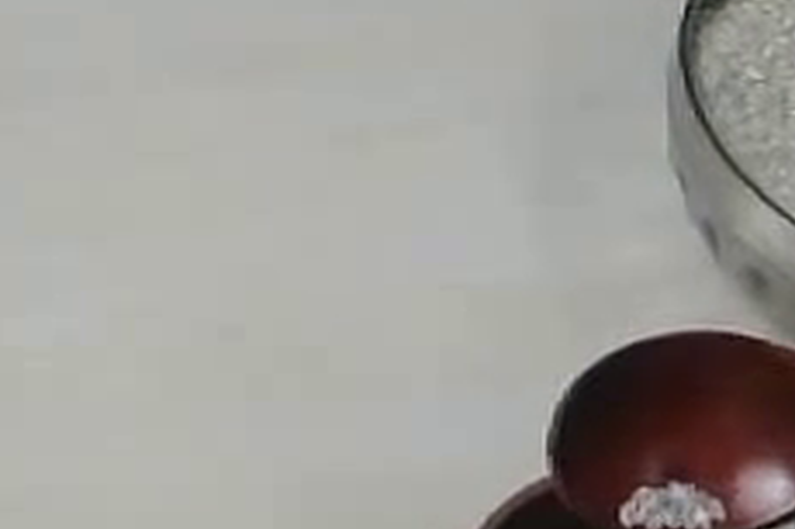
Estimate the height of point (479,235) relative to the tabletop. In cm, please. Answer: 0.0
